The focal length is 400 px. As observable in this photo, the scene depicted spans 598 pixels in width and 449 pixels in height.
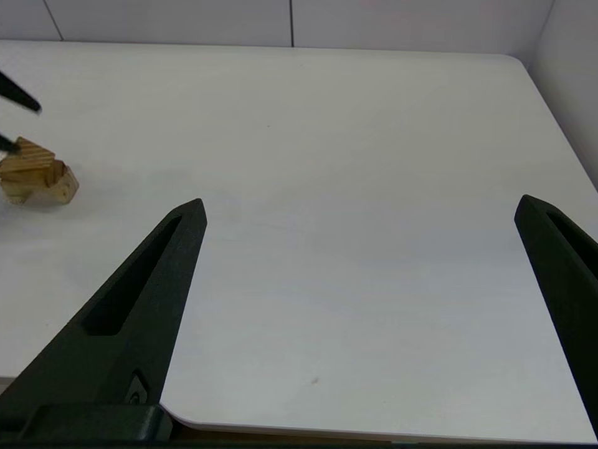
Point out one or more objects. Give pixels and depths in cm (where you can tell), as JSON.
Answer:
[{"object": "arched block", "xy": [61, 189], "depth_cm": 42.2}, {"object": "small triangular block", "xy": [33, 151]}, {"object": "flat rectangular block", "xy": [17, 169], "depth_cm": 41.2}]

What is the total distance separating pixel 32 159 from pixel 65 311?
6.82 inches

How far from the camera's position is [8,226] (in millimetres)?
417

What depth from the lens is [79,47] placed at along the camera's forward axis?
72.0cm

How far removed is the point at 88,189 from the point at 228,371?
0.911ft

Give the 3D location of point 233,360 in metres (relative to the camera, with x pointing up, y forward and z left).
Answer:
(-0.103, 0.307, 0.049)

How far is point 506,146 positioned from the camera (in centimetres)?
48.6

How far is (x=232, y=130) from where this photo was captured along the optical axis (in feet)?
1.726

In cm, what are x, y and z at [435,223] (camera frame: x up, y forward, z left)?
(0.1, 39.8, -13.8)

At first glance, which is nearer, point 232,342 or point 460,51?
point 232,342

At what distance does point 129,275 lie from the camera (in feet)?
0.298

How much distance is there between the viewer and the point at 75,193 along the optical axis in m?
0.446

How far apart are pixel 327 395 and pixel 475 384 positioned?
0.109 m

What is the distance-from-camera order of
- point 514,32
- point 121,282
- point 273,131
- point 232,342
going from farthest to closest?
point 514,32
point 273,131
point 232,342
point 121,282

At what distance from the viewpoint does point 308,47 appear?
681mm

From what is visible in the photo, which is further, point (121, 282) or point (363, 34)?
point (363, 34)

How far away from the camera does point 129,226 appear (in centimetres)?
41.1

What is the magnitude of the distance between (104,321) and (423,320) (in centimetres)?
28.5
